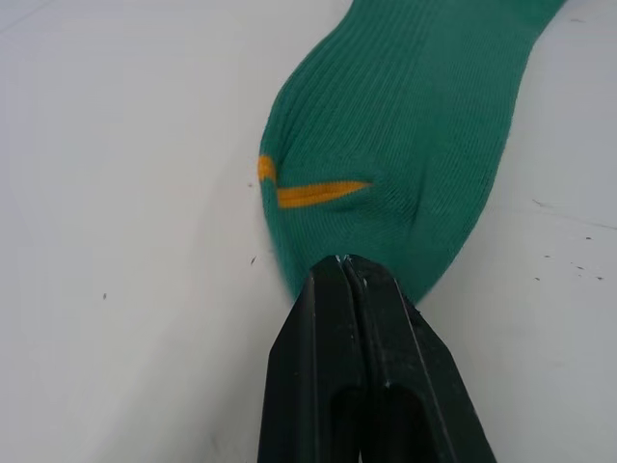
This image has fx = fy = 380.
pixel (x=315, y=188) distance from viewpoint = 11 cm
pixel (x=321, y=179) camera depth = 11 cm
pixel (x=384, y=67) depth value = 14 cm
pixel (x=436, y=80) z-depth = 13 cm
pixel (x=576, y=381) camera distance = 9 cm
